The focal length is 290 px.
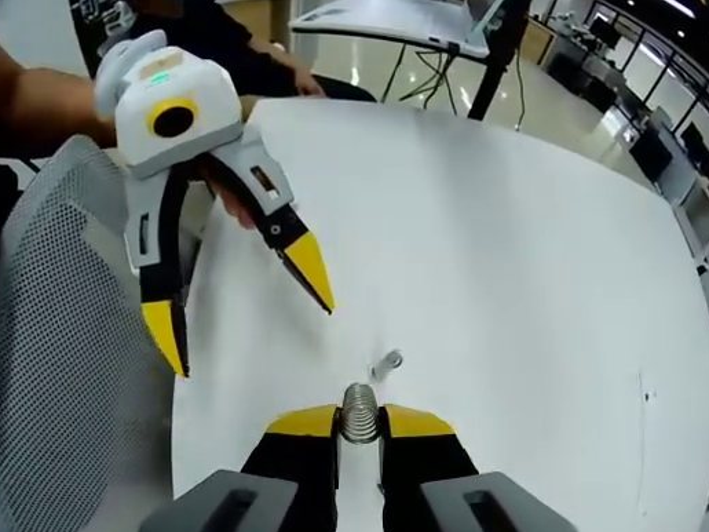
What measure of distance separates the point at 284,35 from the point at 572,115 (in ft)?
10.46

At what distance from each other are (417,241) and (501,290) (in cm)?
10.4

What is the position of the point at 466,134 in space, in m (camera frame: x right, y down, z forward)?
(0.179, -0.213, 0.411)

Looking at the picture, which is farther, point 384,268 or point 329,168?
point 329,168

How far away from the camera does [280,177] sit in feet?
0.57

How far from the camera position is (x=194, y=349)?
22.1 centimetres

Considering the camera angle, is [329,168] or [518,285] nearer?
[518,285]

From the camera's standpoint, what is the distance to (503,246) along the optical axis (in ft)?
1.01

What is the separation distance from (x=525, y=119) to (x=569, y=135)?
615 millimetres

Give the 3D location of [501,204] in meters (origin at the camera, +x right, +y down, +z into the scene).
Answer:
(0.192, -0.082, 0.342)

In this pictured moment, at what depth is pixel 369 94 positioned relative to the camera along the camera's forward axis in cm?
97.7

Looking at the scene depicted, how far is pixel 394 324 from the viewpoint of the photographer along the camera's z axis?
251 millimetres

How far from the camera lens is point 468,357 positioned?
24.1 centimetres

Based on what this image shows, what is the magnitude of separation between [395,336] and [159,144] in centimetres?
22.6

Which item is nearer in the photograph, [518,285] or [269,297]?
[269,297]

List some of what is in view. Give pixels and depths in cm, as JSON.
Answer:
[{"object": "pin", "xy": [387, 363], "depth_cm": 18.0}, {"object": "spring", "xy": [360, 414], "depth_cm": 10.7}]

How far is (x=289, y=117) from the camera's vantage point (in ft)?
1.27

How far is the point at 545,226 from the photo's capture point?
1.102ft
